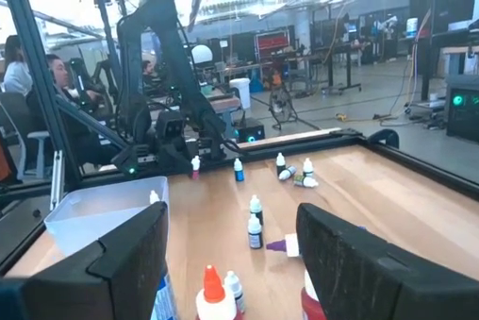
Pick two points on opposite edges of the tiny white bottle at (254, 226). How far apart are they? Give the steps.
True span ≈ 4.7 cm
Opposite edges: (254, 214), (256, 248)
Apparent span = √((256 - 254)² + (248 - 214)²) = 34 px
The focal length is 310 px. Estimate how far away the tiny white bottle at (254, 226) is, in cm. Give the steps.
Distance = focal length · true span / apparent span = 310 · 4.7 / 34 = 42.9 cm
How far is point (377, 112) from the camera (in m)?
3.899
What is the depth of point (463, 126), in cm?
298.9
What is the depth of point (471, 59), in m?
3.151
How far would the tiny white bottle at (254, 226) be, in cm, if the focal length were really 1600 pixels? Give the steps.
Distance = focal length · true span / apparent span = 1600 · 4.7 / 34 = 221.2 cm
